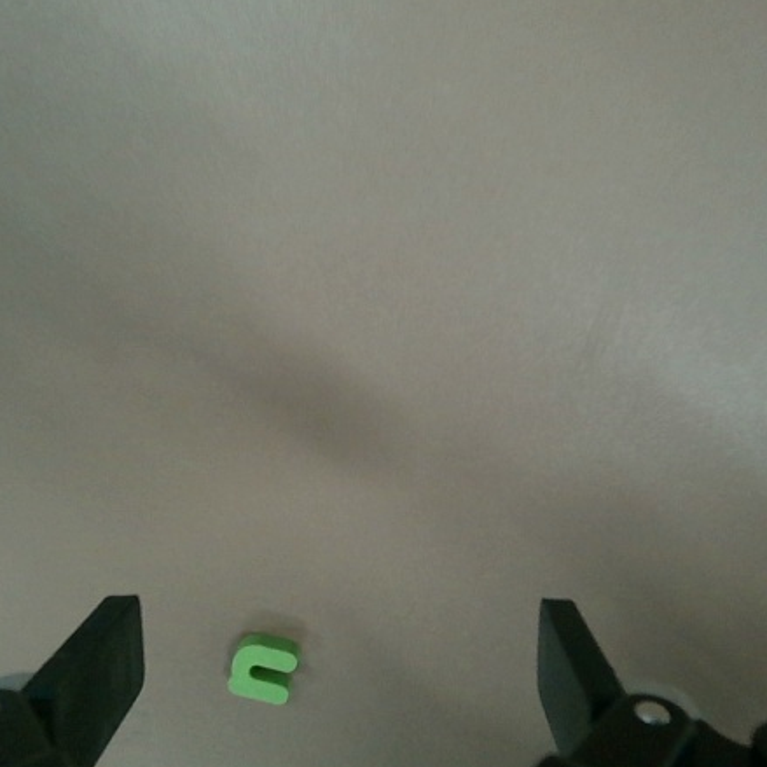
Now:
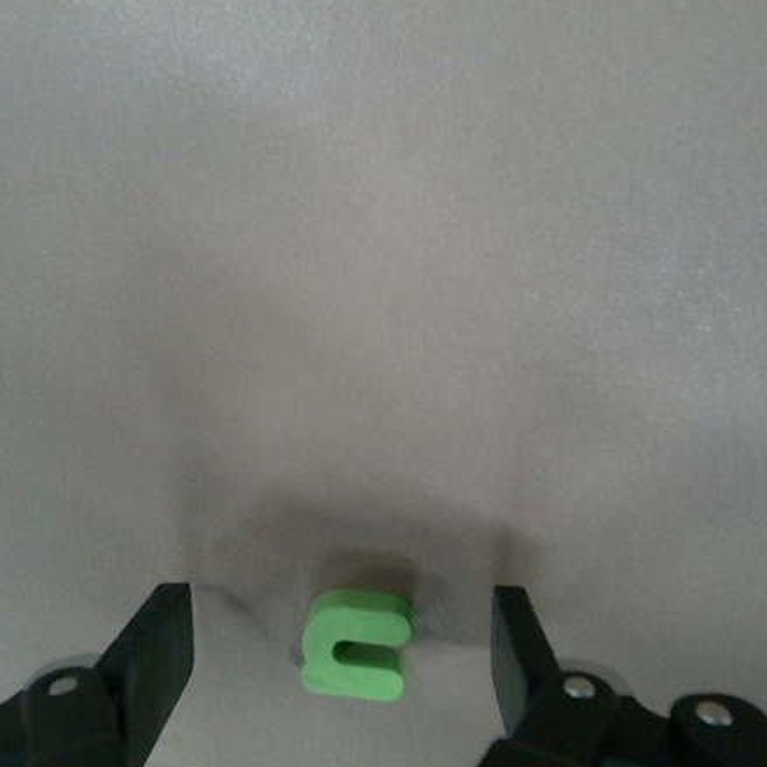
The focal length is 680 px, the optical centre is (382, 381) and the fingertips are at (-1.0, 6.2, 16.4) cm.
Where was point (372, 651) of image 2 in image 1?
[273, 673]
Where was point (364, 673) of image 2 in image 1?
[267, 686]
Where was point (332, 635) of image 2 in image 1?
[250, 661]
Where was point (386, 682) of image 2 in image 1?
[279, 692]
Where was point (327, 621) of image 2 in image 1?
[247, 652]
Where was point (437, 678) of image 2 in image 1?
[312, 694]
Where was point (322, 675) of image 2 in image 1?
[241, 685]
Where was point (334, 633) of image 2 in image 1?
[251, 660]
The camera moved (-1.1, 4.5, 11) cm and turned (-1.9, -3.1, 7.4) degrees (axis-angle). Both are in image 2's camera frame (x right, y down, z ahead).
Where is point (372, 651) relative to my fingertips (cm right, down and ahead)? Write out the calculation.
Match in image 1: (273, 673)
Lens distortion: small
Without the rotation = (273, 673) rotated by (1.9, 3.1, -7.4) degrees = (348, 654)
Shift in x = 348 - 372 = -24 px
Pixels from centre = 348 - 382 = -34 px
Depth = (focal length * move right - pixels from centre * move ahead) / shift = (680 * (-1.1) - (-34) * 11) / (-24) = (-748 - (-374)) / (-24) = -374 / (-24) = 15.6 cm
Right of the camera = (x - centre x) * depth / focal length = (372 - 382) * 15.6 / 680 = -0.2 cm
Down from the camera = (y - centre y) * depth / focal length = (651 - 381) * 15.6 / 680 = 6.2 cm
Offset = (right, down, depth) - fingertips = (-0.2, 6.2, 15.6) - (-1.0, 6.2, 16.4) = (0.8, 0.0, -0.8) cm
Between the fingers? yes
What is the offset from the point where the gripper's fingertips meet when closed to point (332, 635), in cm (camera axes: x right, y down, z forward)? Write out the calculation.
Match in image 1: (250, 661)
Lens distortion: small, but the parallax is too slight for a reliable depth
Depth: about 14.8 cm
Right of the camera = (x - centre x) * depth / focal length = (332 - 382) * 14.8 / 680 = -1.1 cm
Down from the camera = (y - centre y) * depth / focal length = (635 - 381) * 14.8 / 680 = 5.5 cm
Offset = (right, down, depth) - fingertips = (-1.1, 5.5, 14.8) - (-1.0, 6.2, 16.4) = (-0.1, -0.7, -1.6) cm
Between the fingers? yes
